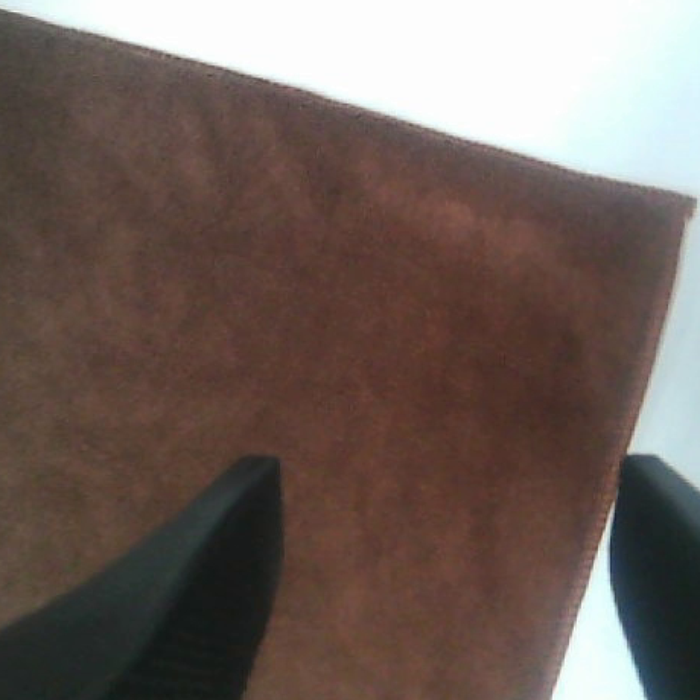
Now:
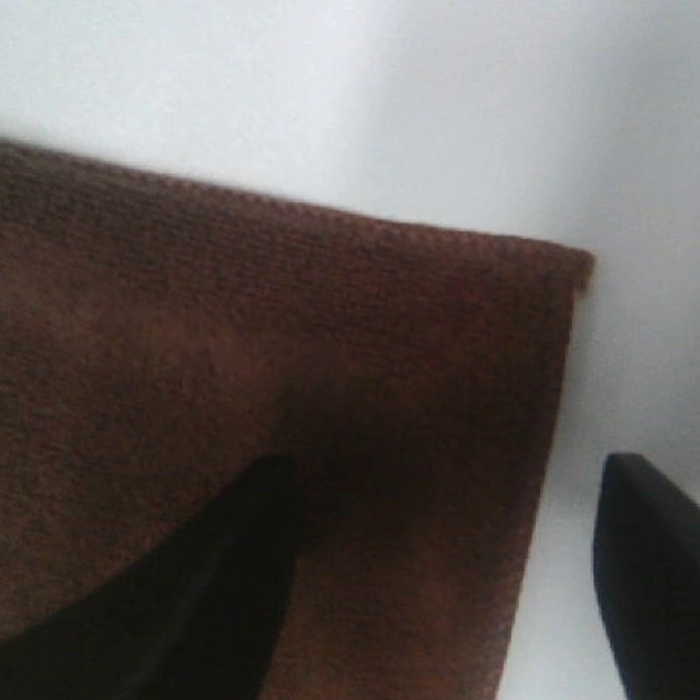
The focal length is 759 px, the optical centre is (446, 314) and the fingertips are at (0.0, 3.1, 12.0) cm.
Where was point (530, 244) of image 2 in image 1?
[650, 189]
